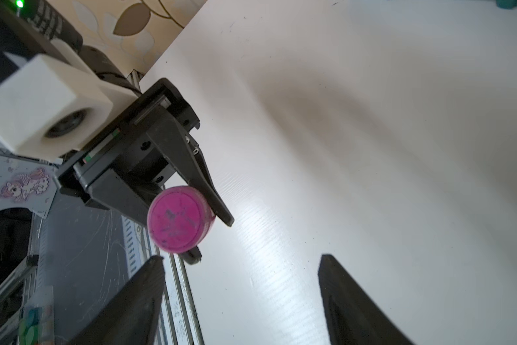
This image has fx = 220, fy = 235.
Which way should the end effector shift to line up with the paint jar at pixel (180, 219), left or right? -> left
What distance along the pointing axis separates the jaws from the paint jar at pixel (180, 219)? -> 4.2 centimeters
